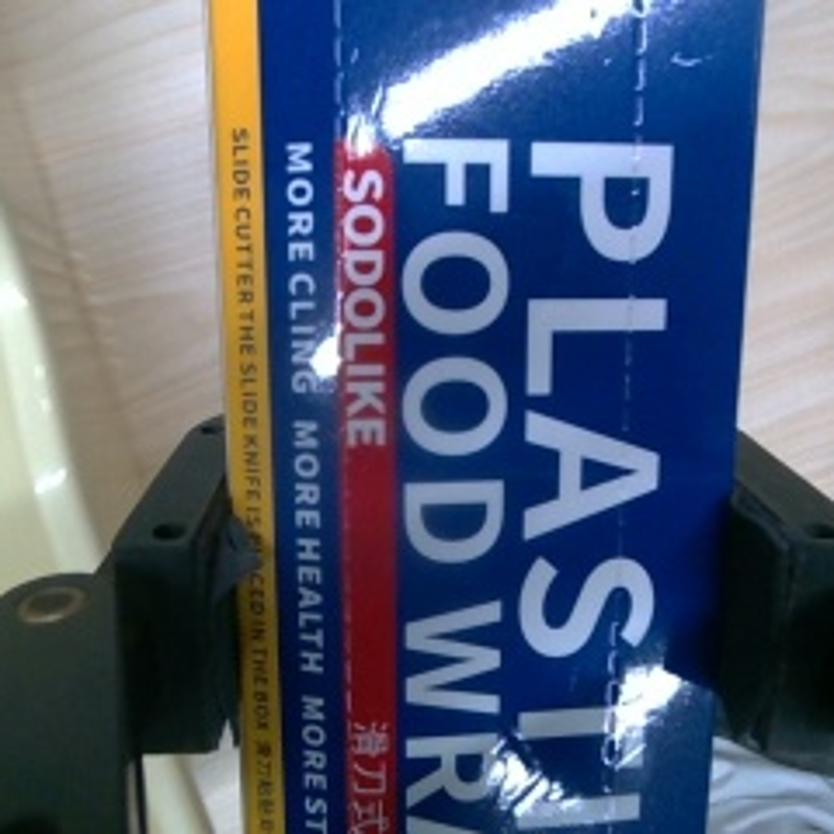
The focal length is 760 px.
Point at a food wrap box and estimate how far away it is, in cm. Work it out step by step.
Location: (481, 154)
Edges: (231, 417), (734, 417)
Apparent size = 734 - 231 = 503 px
Real size ≈ 5.4 cm
Distance = focal length × real size / apparent size = 760 × 5.4 / 503 = 8.2 cm
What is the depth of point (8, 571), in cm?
31.6
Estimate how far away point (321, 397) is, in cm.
7.7
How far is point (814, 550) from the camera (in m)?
0.072
